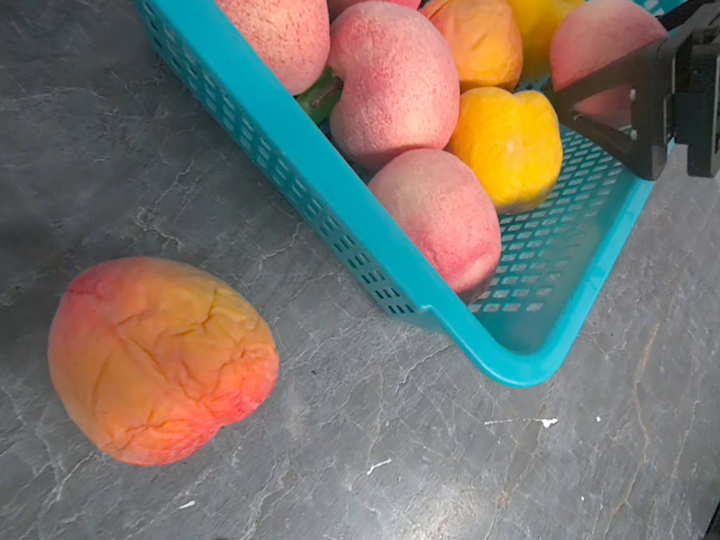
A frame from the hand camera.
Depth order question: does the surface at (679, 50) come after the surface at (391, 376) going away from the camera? No.
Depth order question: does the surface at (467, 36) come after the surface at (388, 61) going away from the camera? Yes.
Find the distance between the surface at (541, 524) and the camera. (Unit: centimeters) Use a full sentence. Along the camera's viewing axis, the surface at (541, 524) is 29.2 centimeters out.
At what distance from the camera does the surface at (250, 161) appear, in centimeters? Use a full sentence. From the lens, the surface at (250, 161) is about 27.2 centimeters away.
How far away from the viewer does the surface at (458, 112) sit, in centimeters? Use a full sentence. The picture puts the surface at (458, 112) at a depth of 26.0 centimeters.
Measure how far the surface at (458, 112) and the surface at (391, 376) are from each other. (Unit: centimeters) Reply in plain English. Straight-line distance, the surface at (458, 112) to the surface at (391, 376): 14.5 centimeters.
